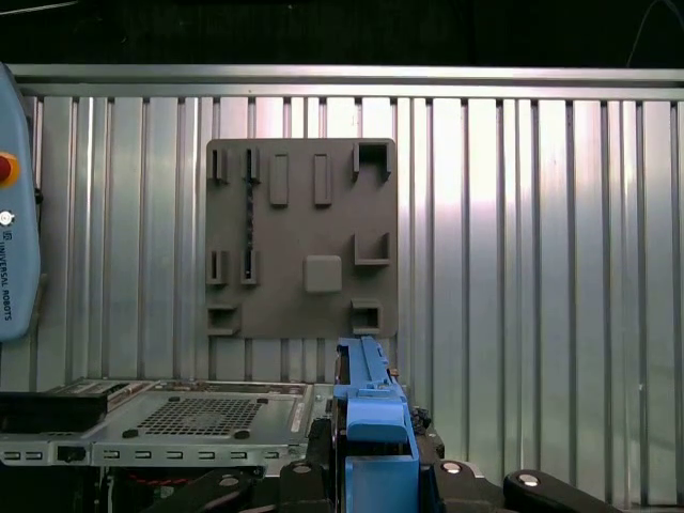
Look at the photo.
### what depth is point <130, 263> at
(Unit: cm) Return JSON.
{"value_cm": 46.2}

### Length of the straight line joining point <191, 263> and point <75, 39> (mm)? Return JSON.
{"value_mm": 1223}

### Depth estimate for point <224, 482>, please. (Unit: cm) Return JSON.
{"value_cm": 10.5}

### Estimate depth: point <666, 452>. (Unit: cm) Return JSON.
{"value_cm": 46.2}

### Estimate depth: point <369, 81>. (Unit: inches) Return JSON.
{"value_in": 18.5}

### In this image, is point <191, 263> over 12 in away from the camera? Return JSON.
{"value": true}

